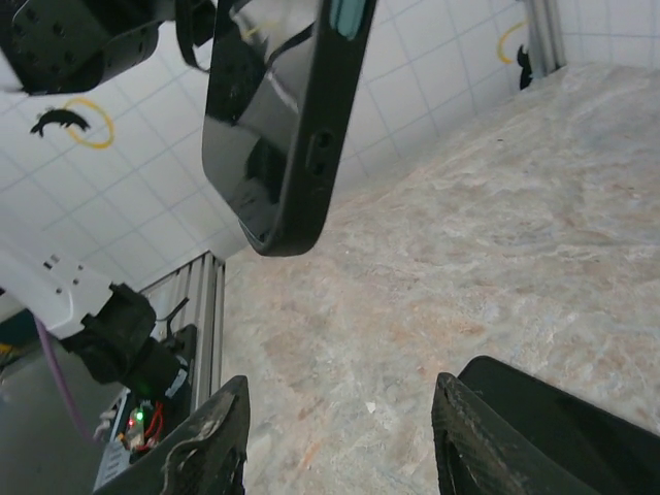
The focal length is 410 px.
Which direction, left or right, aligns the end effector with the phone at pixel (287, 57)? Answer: left
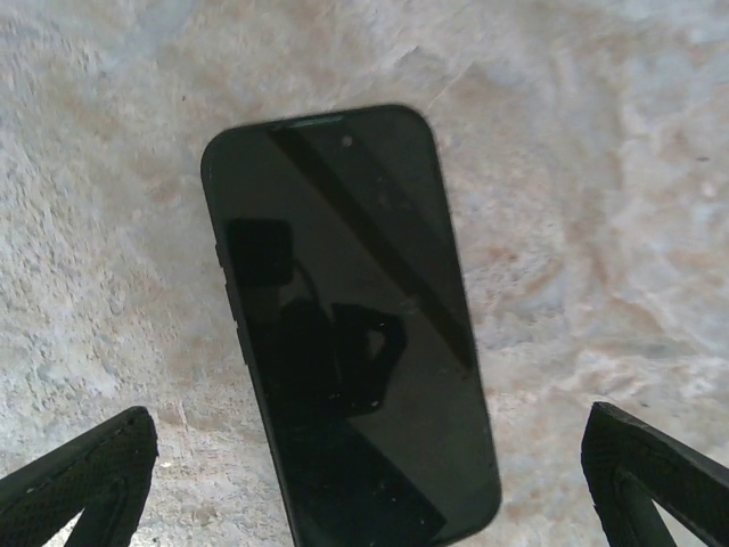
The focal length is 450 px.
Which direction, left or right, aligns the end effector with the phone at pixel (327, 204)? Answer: left
